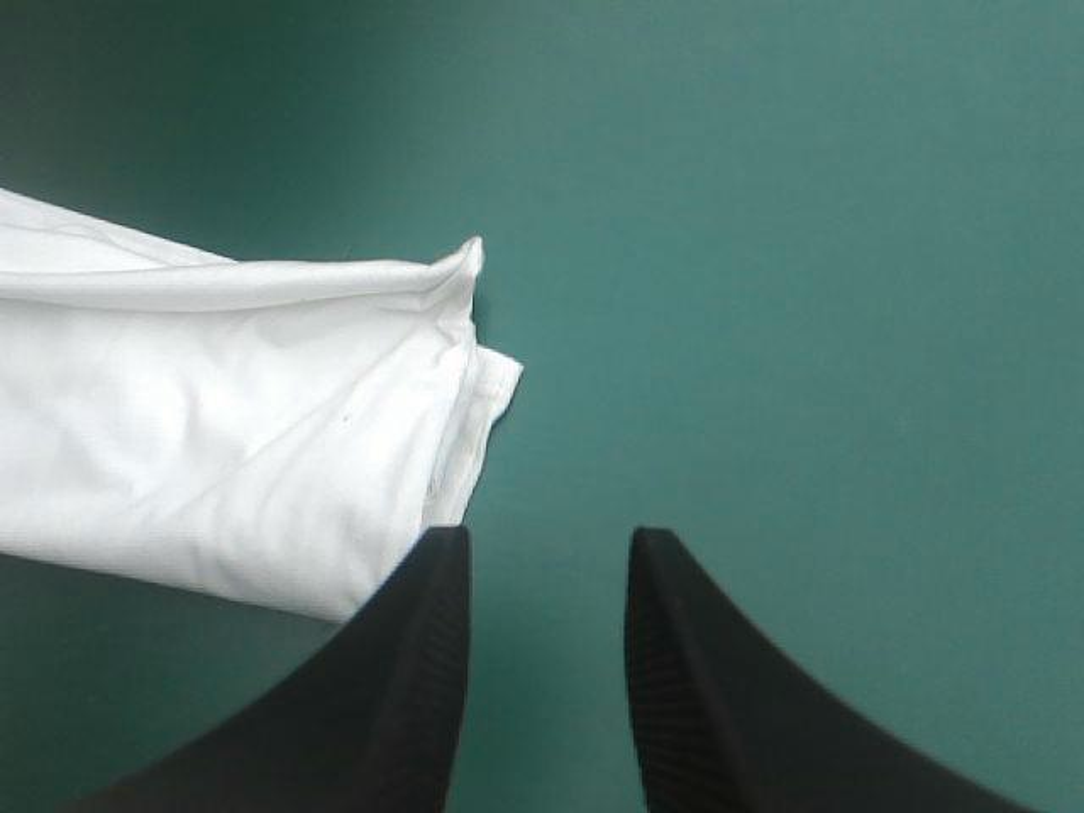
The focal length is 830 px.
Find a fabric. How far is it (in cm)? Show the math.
Position in the image: (234, 431)
Opposite edges: (227, 597), (262, 260)
Size in pixels = √((262 − 227)² + (597 − 260)²) = 339 px
True size ≈ 14.9 cm
Depth = focal length × true size ÷ size in pixels = 830 × 14.9 ÷ 339 = 36.5 cm
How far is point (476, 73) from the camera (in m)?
0.429
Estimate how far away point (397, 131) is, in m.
0.416
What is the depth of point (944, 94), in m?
0.444
